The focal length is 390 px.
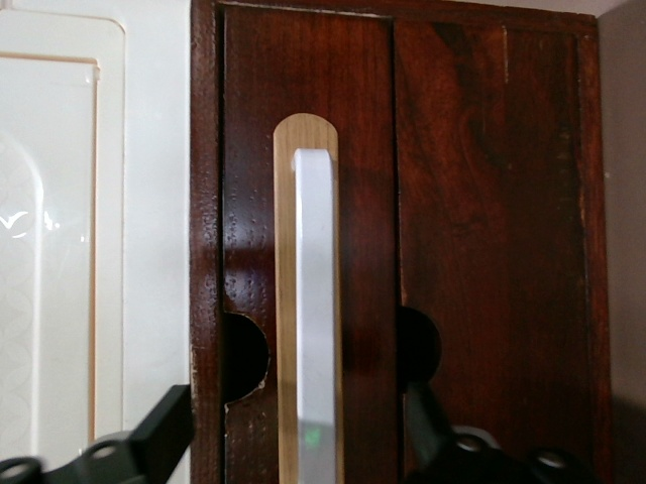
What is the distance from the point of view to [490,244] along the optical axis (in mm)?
187

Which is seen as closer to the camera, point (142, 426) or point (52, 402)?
point (142, 426)

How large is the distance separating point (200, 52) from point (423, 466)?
0.185 metres

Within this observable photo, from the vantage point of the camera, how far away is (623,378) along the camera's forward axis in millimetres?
186

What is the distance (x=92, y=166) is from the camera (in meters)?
0.169

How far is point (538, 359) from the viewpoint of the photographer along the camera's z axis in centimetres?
19.0

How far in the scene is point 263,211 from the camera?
0.176 m

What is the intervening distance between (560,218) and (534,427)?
0.103 metres

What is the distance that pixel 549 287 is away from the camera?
0.191 metres

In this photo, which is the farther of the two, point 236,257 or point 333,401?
point 236,257

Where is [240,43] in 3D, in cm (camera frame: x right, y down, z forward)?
(-3.8, -9.1, 17.4)

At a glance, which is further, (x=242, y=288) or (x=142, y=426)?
(x=242, y=288)

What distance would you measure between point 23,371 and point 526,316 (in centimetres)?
22.8

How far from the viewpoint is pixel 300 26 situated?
0.177 meters

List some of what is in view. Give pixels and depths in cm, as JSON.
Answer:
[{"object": "white handle", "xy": [315, 304], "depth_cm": 14.7}]

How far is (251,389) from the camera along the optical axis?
6.99 inches

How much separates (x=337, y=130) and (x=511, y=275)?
0.108 meters

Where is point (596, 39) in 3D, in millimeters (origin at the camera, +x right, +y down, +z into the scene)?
(135, -104, 196)
